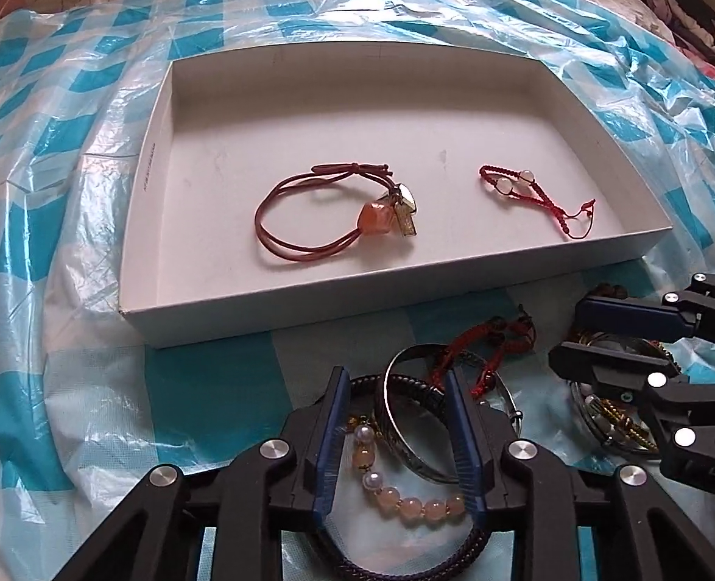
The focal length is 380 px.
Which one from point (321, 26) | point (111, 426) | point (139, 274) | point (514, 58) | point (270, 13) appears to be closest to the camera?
point (111, 426)

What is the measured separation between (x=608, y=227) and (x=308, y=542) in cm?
24.6

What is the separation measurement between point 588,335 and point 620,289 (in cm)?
5.0

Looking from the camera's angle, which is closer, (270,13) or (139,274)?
(139,274)

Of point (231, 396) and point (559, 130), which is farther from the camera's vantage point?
point (559, 130)

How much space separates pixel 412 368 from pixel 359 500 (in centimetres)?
5.7

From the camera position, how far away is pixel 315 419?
9.4cm

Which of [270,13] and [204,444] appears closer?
[204,444]

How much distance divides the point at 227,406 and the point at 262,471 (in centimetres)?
6.8

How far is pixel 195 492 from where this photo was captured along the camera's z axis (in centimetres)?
7.1

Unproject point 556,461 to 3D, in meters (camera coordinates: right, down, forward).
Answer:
(0.043, 0.038, 0.068)

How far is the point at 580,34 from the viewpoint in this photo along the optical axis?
40.8 cm

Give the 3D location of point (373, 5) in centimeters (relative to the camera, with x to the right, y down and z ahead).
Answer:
(1.1, -36.1, 37.5)

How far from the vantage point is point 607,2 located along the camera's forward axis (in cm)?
60.1

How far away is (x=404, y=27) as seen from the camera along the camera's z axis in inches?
13.43

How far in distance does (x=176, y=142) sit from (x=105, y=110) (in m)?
0.093

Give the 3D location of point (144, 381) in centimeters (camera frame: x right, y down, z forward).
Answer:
(-8.7, 3.7, 13.2)

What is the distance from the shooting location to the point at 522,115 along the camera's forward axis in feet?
0.831

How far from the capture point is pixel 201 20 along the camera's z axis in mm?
341

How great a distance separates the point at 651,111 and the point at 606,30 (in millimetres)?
340

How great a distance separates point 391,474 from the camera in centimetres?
12.4

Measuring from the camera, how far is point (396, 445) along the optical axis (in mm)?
123

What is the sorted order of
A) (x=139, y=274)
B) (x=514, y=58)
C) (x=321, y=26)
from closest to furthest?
(x=139, y=274)
(x=514, y=58)
(x=321, y=26)
